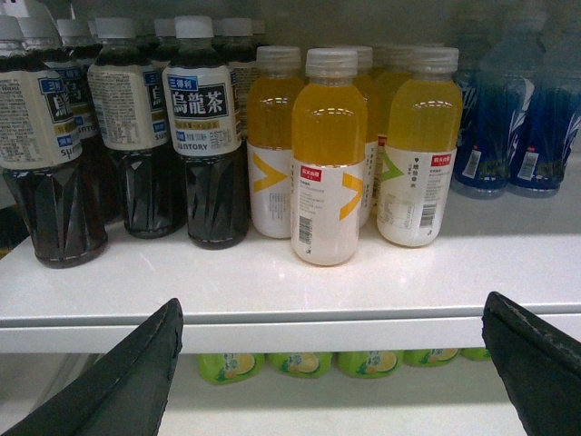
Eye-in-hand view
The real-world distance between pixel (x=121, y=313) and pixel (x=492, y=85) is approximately 47.4 cm.
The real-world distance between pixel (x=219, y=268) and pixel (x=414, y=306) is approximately 17.7 cm.
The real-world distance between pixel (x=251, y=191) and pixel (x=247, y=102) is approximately 8.5 cm.
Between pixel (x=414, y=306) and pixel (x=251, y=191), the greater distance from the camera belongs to pixel (x=251, y=191).
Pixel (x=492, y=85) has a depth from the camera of 43.8 cm.
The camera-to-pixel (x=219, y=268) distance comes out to 34.1 cm.
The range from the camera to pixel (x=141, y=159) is 34.0 cm.
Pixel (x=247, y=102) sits 32.9 cm from the camera.
